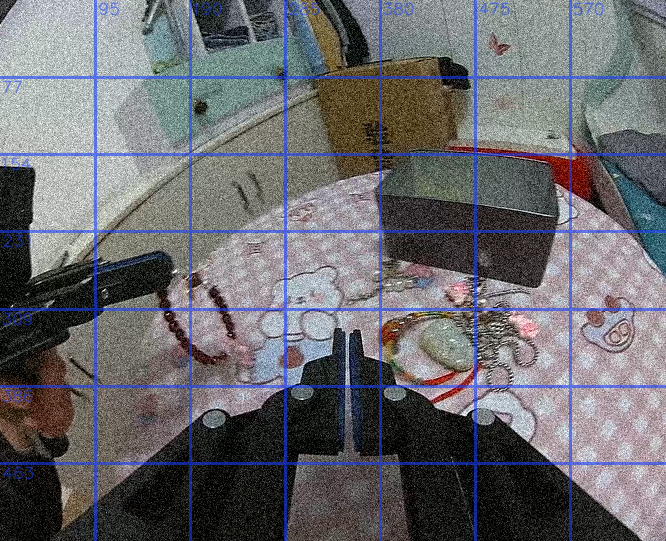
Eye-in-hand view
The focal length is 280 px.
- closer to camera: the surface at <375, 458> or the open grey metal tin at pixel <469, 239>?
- It looks like the surface at <375, 458> is nearer.
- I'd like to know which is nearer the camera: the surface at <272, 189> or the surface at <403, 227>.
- the surface at <403, 227>
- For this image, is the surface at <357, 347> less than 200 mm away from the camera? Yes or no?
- yes
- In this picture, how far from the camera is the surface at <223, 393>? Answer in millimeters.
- That's 195 mm.
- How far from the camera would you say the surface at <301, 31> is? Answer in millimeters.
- 899 mm from the camera.
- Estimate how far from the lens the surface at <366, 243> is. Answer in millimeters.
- Around 278 mm.
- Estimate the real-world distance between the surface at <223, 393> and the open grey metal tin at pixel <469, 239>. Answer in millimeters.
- The distance is about 221 mm.
